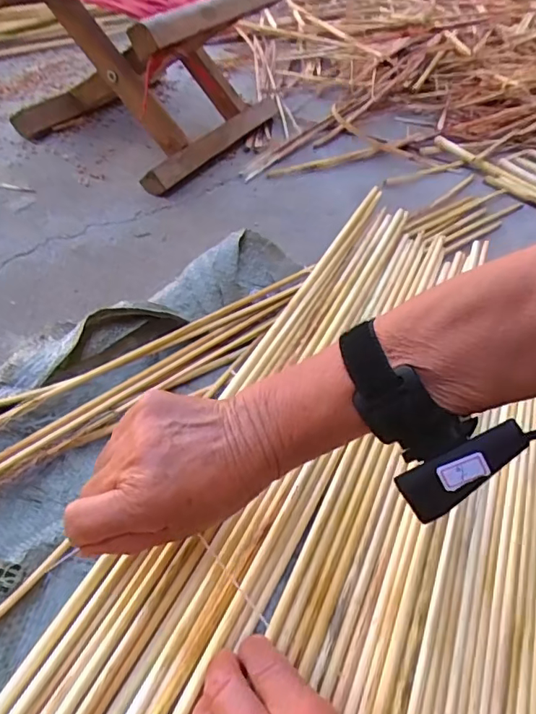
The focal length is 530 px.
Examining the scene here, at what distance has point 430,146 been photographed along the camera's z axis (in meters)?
0.78

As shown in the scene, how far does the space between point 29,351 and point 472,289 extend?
1.044 ft

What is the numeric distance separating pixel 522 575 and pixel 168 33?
550 mm

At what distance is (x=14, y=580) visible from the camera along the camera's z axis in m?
0.29

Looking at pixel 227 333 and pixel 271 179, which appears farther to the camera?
pixel 271 179

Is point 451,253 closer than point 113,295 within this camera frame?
No

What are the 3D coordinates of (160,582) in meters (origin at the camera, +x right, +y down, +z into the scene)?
(-0.063, 0.132, 0.310)

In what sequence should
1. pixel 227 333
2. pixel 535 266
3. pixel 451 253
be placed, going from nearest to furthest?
pixel 535 266 < pixel 227 333 < pixel 451 253

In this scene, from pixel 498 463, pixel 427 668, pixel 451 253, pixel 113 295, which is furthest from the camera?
pixel 451 253

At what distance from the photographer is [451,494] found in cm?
27.8

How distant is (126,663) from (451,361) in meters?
0.23

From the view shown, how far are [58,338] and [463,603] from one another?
0.34m

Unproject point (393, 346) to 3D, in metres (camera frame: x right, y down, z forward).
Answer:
(0.063, -0.005, 0.267)

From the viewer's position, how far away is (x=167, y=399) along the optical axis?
290 millimetres

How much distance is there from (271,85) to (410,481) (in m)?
0.75

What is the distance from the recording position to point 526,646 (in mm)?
326

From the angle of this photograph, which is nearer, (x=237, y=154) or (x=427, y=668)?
(x=427, y=668)

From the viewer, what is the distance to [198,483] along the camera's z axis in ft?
0.87

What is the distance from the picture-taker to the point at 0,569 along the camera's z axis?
0.29m

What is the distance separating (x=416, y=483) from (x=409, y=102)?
2.421 feet

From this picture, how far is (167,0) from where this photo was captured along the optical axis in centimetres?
55.4

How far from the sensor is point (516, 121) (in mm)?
831

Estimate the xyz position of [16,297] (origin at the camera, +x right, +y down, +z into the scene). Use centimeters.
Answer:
(-23.1, -5.5, 48.2)
